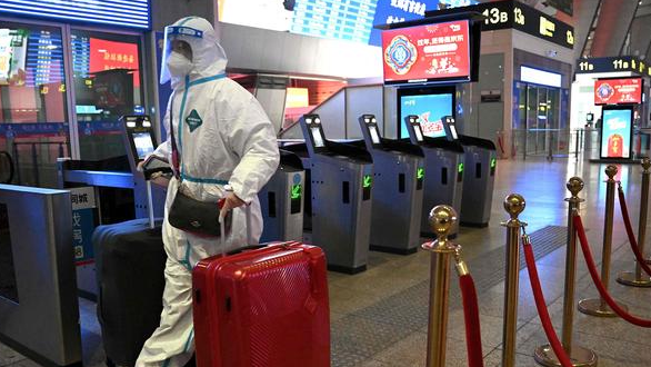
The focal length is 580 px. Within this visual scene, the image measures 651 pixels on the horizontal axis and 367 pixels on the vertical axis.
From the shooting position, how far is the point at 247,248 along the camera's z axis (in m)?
2.48

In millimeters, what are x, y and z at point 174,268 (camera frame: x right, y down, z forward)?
(-677, 382, 2611)

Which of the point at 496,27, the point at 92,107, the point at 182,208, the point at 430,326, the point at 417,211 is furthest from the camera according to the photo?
the point at 496,27

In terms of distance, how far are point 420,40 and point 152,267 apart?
26.2ft

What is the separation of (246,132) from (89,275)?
2.51 metres

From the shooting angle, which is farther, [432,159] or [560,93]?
[560,93]

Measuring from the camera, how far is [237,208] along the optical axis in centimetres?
259

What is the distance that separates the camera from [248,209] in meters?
2.64

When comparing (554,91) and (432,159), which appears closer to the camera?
(432,159)

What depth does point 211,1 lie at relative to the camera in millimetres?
8976

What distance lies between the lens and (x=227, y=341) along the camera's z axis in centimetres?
218

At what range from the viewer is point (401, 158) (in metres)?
5.66

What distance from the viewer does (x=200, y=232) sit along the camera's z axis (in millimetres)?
2517

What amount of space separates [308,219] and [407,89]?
16.6 ft

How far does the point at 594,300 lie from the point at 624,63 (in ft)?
80.5

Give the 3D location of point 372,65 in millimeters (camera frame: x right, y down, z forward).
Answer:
(1630, -4083, 20100)

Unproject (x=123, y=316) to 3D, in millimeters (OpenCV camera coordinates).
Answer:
(-978, 644, 2814)

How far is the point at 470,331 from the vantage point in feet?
6.22

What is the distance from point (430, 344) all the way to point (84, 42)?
24.9 feet

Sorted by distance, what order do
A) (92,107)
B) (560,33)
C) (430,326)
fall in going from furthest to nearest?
1. (560,33)
2. (92,107)
3. (430,326)

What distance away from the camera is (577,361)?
10.1 ft

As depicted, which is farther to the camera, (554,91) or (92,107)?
(554,91)

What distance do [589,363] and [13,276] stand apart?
10.5ft
